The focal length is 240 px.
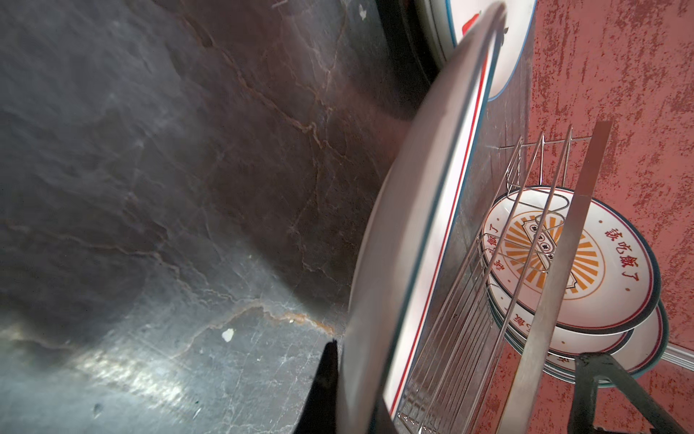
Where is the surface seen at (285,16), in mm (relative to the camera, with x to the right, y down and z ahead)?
(-27, -86, 112)

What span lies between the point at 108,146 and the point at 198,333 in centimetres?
8.0

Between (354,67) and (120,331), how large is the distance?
16.3cm

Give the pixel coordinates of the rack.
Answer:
(469, 300)

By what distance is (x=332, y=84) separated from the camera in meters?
0.137

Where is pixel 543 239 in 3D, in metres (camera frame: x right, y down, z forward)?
(0.261, 0.030, 0.318)

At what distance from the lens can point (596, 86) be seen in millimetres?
405

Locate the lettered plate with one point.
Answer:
[394,263]

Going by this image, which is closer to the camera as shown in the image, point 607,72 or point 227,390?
point 227,390

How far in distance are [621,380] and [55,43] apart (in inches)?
11.71

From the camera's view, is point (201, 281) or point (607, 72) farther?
point (607, 72)

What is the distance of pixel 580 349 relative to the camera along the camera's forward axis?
1.035 feet

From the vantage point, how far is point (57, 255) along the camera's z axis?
0.254 feet

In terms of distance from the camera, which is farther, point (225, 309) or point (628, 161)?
point (628, 161)

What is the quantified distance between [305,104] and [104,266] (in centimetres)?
10.4

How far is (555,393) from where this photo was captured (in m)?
0.664

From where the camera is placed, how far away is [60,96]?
7.1cm

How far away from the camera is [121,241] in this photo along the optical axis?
3.44 inches

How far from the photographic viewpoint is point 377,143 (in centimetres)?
17.3
